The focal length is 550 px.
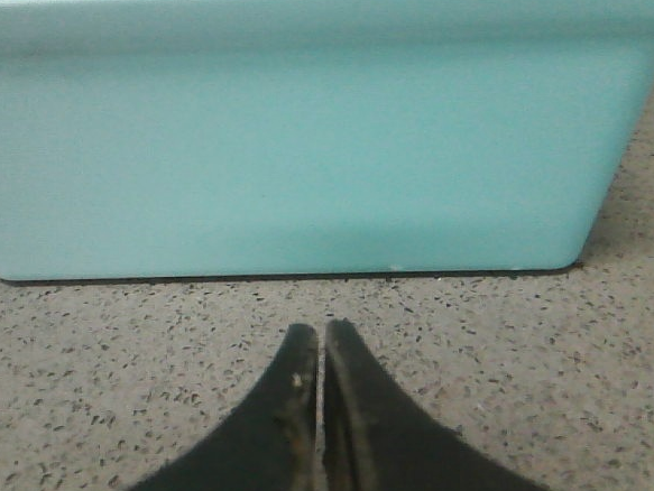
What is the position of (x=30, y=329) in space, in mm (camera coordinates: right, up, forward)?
(-99, -28, 185)

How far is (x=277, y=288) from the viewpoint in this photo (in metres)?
0.199

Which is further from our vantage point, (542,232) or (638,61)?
(542,232)

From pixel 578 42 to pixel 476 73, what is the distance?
0.084 feet

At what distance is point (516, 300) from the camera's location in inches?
7.57

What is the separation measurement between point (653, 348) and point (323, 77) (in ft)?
0.429

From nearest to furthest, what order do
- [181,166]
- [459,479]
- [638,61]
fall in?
[459,479] < [638,61] < [181,166]

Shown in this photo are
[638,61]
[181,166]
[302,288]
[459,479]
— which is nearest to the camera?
[459,479]

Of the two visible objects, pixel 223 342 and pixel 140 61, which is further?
pixel 223 342

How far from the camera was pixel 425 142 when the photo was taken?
162 mm

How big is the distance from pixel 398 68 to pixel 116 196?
0.317ft

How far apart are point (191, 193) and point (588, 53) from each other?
0.120 metres

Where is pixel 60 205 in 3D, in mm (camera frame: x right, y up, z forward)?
(-87, 13, 179)

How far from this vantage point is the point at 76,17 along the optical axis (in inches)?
5.57

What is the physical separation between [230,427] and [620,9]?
0.135m

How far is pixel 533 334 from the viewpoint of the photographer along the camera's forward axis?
0.591 feet

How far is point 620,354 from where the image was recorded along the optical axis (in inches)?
6.84

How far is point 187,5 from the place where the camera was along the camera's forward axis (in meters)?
0.139

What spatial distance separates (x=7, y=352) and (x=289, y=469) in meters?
0.152

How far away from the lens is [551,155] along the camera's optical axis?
164 millimetres

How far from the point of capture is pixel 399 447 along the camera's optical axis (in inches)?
2.73

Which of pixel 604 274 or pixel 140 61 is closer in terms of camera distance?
pixel 140 61

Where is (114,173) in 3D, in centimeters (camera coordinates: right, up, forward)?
(-6.6, 2.2, 17.0)
